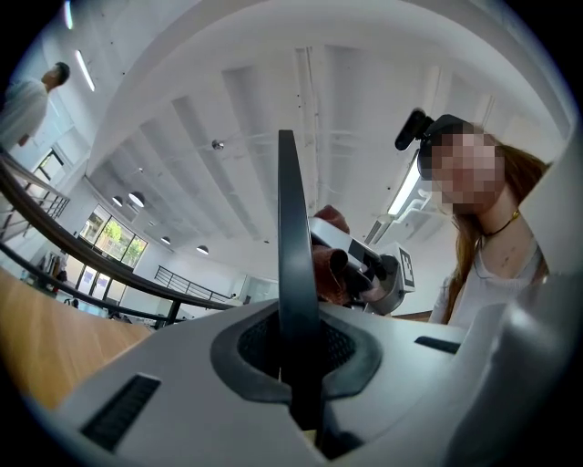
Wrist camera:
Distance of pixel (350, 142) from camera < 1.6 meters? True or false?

False.

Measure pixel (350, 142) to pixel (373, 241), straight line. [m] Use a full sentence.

A string stretched from pixel (350, 142) to pixel (373, 241) would measure 2.16 meters.

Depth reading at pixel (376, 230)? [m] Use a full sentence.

Pixel (376, 230) sits 2.59 meters from the camera.

